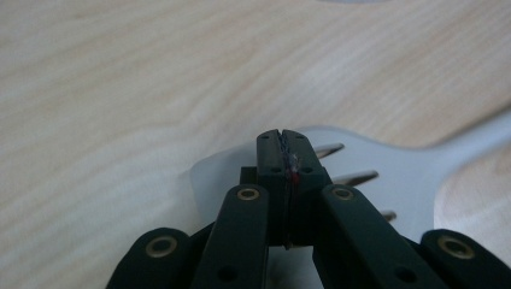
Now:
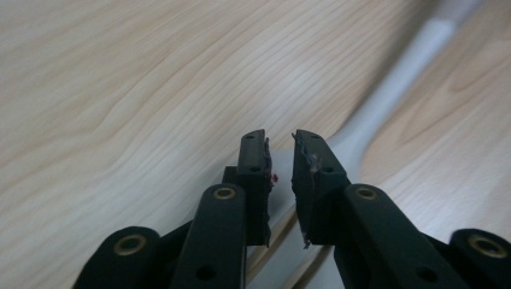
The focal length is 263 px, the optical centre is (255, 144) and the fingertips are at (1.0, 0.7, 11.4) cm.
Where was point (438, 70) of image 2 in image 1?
out of view
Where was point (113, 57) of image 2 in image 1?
[199, 50]
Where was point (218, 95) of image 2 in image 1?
[306, 99]
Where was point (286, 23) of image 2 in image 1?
[375, 33]
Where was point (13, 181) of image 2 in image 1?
[102, 165]
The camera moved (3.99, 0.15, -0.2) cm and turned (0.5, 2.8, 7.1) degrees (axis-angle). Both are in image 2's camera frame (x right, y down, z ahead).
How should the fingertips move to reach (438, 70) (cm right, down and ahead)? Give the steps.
In image 1: out of view, so can't triangulate
Estimated depth ≈ 15.8 cm
Right of the camera = (x - centre x) × depth / focal length = (438 - 255) × 15.8 / 263 = 11.0 cm
Down from the camera = (y - centre y) × depth / focal length = (70 - 144) × 15.8 / 263 = -4.4 cm
Offset = (right, down, depth) - fingertips = (11.0, -4.4, 15.8) - (1.0, 0.7, 11.4) = (10.0, -5.1, 4.4) cm
Between the fingers? no
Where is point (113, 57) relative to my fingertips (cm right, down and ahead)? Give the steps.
In image 1: (199, 50)
Lens distortion: small
Corrected for the turn = (199, 50) rotated by (-0.5, -2.8, -7.1) degrees = (174, 60)
Shift in x = 174 - 113 = 61 px
Pixels from centre = 174 - 255 = -81 px
Depth = (focal length × move right - pixels from centre × move ahead) / shift = (263 × 3.99 - (-81) × (-0.2)) / 61 = (1049.37 - 16.2) / 61 = 1033.17 / 61 = 16.9 cm
Right of the camera = (x - centre x) × depth / focal length = (113 - 255) × 16.9 / 263 = -9.1 cm
Down from the camera = (y - centre y) × depth / focal length = (57 - 144) × 16.9 / 263 = -5.6 cm
Offset = (right, down, depth) - fingertips = (-9.1, -5.6, 16.9) - (1.0, 0.7, 11.4) = (-10.1, -6.3, 5.5) cm
Between the fingers? no
